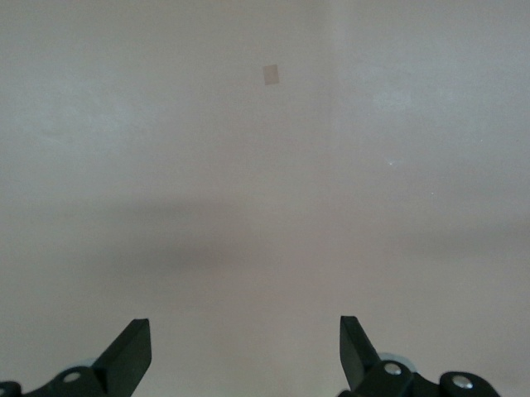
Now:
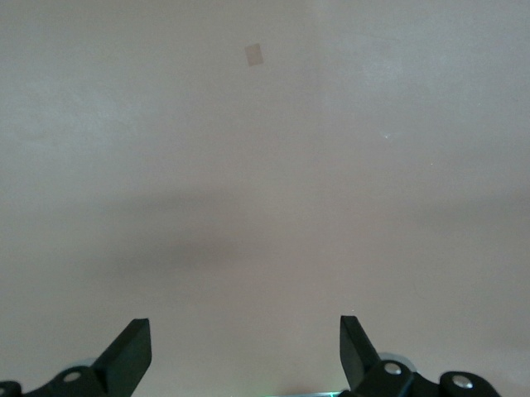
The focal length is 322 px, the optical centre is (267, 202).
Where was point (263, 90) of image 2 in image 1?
[277, 109]
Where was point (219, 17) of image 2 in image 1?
[241, 37]
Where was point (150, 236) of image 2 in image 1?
[152, 240]
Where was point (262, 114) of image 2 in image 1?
[274, 131]
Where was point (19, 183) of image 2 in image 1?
[30, 176]
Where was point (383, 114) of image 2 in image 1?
[390, 142]
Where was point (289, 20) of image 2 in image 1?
[307, 45]
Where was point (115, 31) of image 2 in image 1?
[141, 40]
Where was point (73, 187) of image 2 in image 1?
[82, 184]
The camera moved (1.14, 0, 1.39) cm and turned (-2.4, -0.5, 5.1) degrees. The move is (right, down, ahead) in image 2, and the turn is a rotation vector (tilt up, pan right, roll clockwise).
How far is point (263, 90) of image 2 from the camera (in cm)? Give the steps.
Same point in image 1: (277, 109)
Lens distortion: small
Corrected for the turn = (277, 109) rotated by (2.4, 0.5, -5.1) degrees = (271, 94)
Disparity in x = 271 - 263 = 8 px, too small to triangulate
Depth by eye ≈ 49.0 cm
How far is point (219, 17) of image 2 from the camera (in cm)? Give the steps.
Same point in image 1: (241, 37)
Lens distortion: small
Corrected for the turn = (241, 37) rotated by (2.4, 0.5, -5.1) degrees = (228, 23)
Disparity in x = 228 - 219 = 9 px, too small to triangulate
Depth by eye ≈ 46.3 cm
